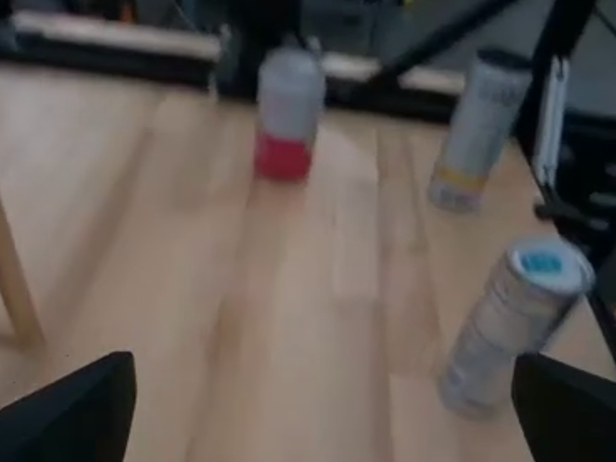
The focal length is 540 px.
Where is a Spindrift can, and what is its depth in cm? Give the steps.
Location: (501, 72)
Opposite edges: (447, 208), (508, 52)
Apparent span = √((508 − 447)² + (208 − 52)²) = 168 px
Actual span ≈ 16.3 cm
Depth = focal length × actual span / apparent span = 540 × 16.3 / 168 = 52.4 cm
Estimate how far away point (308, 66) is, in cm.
52.6
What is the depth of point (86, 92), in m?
0.693
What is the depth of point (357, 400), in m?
0.403
